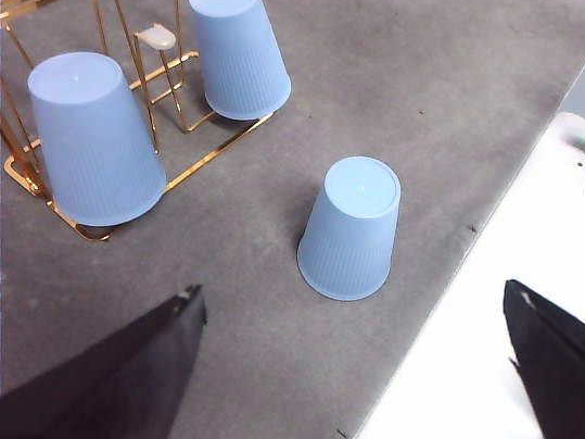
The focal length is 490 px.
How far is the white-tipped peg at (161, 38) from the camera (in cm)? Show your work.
Physical size ≈ 2.6 cm
Opposite edges: (145, 29), (174, 46)
Size in pixels = √((174 - 145)² + (46 - 29)²) = 34 px
Depth = focal length · physical size / size in pixels = 490 · 2.6 / 34 = 37.5 cm
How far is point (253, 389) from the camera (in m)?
0.364
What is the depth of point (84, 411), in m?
0.077
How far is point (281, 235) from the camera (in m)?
0.446
